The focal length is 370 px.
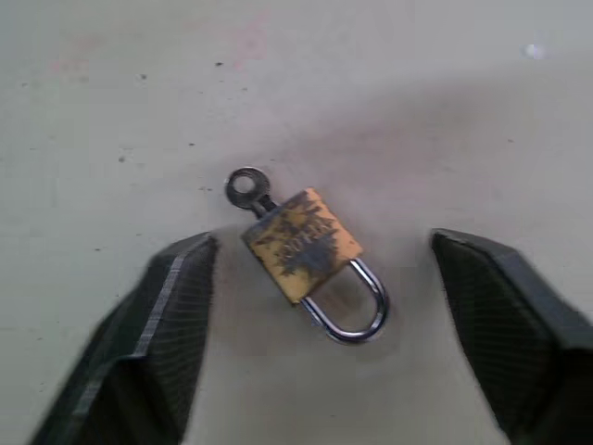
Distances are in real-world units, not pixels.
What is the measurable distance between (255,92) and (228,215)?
0.136ft

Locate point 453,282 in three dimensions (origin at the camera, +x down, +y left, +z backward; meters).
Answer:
(0.014, -0.039, -0.087)

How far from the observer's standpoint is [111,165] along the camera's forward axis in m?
0.112

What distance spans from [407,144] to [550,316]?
0.217 feet

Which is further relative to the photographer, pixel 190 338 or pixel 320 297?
pixel 320 297

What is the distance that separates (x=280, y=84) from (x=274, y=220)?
0.049 meters

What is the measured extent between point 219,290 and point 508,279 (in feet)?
0.229

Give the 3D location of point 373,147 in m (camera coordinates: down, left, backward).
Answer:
(-0.023, -0.025, -0.113)

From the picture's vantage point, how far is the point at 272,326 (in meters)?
0.097

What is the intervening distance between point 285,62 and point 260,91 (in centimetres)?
1.3

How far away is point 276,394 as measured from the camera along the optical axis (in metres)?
0.090

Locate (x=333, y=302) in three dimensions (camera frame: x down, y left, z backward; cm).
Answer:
(2.2, -1.1, -10.0)

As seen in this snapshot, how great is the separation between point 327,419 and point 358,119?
0.085 meters

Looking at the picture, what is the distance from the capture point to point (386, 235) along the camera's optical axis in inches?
4.15

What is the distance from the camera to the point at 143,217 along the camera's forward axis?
0.108 m

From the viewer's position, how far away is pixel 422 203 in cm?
10.8

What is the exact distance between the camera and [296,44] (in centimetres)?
12.1

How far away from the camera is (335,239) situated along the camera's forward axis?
93mm

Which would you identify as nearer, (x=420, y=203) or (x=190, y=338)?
(x=190, y=338)

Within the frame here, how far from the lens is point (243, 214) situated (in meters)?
0.108
